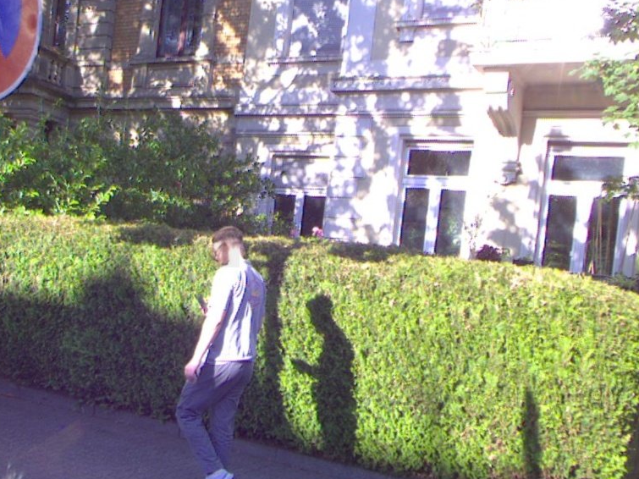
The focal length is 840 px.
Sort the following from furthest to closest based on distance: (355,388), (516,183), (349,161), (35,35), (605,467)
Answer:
1. (349,161)
2. (516,183)
3. (355,388)
4. (605,467)
5. (35,35)

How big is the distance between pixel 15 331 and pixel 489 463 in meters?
4.71

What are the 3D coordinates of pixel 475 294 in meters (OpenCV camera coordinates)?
(1.09, 0.39, 6.11)

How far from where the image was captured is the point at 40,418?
7.47 m

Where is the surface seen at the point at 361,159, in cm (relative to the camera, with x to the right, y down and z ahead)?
(63, -120, 1346)

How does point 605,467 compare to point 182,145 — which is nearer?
point 605,467

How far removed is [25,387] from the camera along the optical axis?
8.13 m

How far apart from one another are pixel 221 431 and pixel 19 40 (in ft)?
11.1

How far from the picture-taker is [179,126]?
1399 cm

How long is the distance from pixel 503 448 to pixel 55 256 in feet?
14.1

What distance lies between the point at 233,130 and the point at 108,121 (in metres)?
4.68

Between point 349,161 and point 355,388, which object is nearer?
point 355,388

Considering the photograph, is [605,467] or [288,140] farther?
[288,140]

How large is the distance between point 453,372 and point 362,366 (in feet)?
2.23

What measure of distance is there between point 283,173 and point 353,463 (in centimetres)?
821

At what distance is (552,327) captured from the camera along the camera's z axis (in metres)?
5.83

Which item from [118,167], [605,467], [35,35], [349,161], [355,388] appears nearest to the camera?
[35,35]

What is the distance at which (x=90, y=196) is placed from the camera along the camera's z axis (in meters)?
10.2

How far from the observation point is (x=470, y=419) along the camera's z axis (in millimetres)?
6019

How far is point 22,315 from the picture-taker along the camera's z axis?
787cm

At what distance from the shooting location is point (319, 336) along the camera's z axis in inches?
255

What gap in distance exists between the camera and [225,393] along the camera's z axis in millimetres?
5265

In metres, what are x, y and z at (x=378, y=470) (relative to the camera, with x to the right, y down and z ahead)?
(0.46, 1.75, 6.56)
